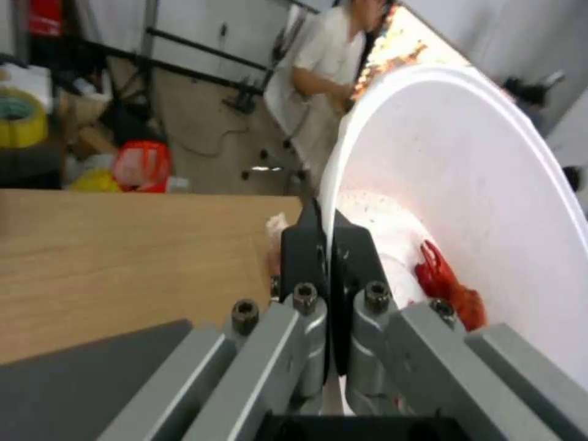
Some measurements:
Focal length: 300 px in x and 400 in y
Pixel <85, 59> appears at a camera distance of 1.934 m.
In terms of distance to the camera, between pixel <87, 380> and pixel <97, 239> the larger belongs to pixel <97, 239>.
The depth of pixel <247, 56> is 3.034 m.
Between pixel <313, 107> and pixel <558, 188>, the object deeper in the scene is pixel <313, 107>.
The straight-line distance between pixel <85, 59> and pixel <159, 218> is 1.851 m.
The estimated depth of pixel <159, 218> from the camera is 0.636 m.
